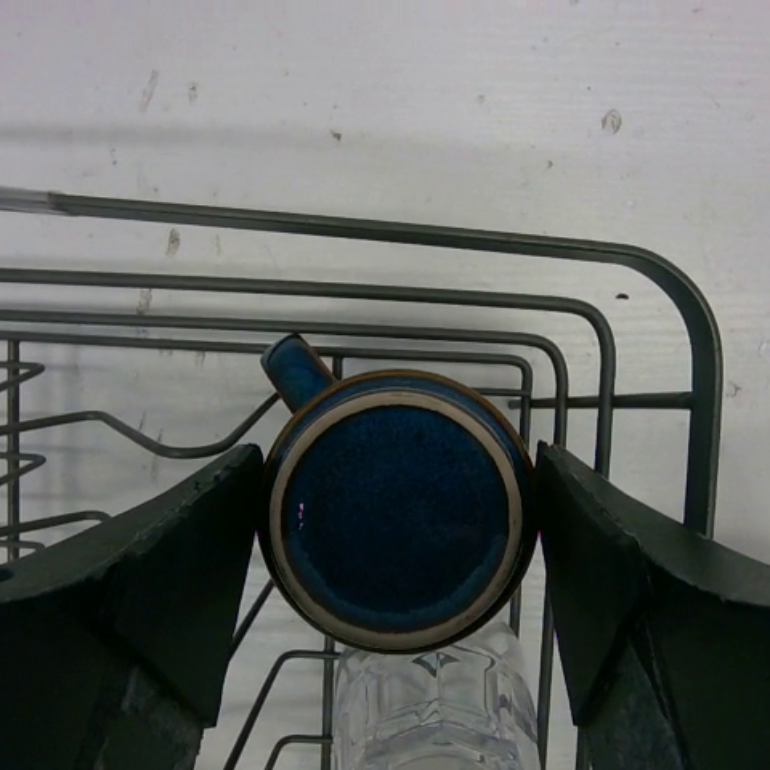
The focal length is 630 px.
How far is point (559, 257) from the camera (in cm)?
22.3
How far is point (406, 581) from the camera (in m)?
0.138
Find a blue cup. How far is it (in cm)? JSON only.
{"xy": [398, 528], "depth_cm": 13.8}
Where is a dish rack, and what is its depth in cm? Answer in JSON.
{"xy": [18, 328], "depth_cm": 22.9}
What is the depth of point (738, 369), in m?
0.223
